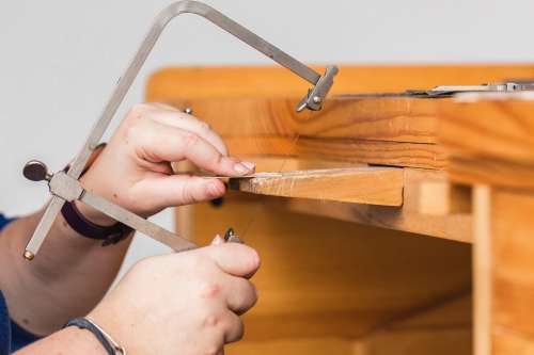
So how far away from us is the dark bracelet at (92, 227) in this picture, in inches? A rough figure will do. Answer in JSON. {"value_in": 53}
